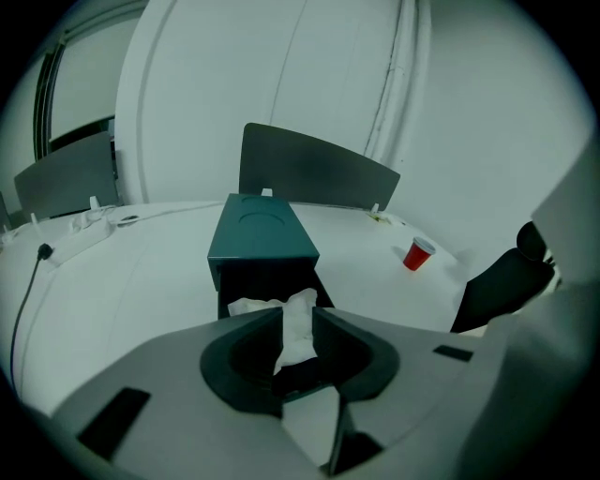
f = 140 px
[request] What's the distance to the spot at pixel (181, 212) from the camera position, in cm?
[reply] 33.5
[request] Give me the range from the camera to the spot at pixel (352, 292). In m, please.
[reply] 0.244
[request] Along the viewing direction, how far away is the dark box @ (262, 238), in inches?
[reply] 8.1
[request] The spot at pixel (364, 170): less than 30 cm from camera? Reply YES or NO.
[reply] NO.
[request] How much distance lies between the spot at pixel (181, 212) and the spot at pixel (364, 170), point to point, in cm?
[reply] 70.1
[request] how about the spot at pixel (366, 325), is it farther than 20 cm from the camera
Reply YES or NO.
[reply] NO.
